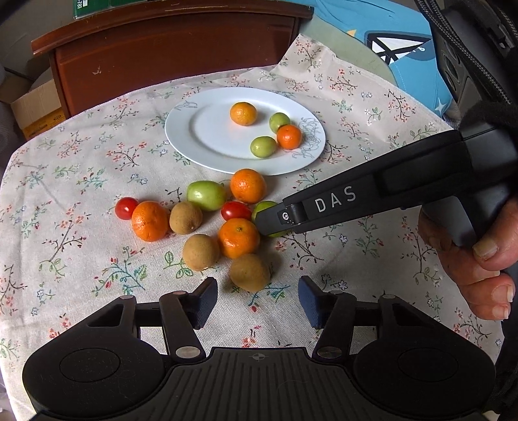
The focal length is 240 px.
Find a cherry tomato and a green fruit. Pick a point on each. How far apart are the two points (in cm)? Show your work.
Cherry tomato: pixel (232, 209), depth ≈ 19.9 cm
Green fruit: pixel (209, 195), depth ≈ 20.1 cm
Offset in the image plane ≈ 2.4 cm
Depth offset = 20.1 - 19.9 = 0.2 cm
Straight-line distance = √(offset in the image plane² + depth offset²) = √(2.4² + 0.2²) = 2.4 cm
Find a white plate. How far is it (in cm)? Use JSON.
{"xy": [200, 129], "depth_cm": 27.9}
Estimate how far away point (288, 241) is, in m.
0.207
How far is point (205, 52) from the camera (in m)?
0.332
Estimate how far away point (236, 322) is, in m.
0.160
